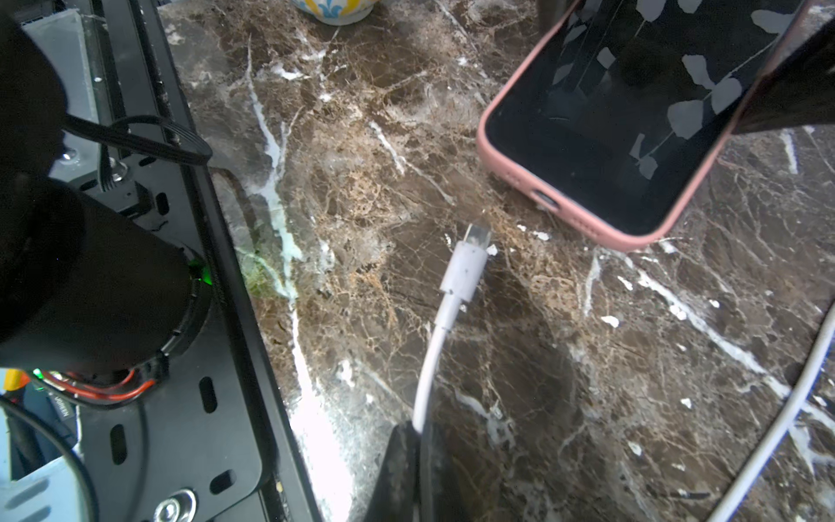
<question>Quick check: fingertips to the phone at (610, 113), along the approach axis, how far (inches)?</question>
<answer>Approx. 2.2 inches.</answer>
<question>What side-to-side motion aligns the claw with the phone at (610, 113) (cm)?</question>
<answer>7.0 centimeters right.</answer>
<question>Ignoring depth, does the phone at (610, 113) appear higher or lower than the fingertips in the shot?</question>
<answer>Higher.</answer>
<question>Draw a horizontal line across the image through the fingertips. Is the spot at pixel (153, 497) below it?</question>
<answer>Yes.</answer>
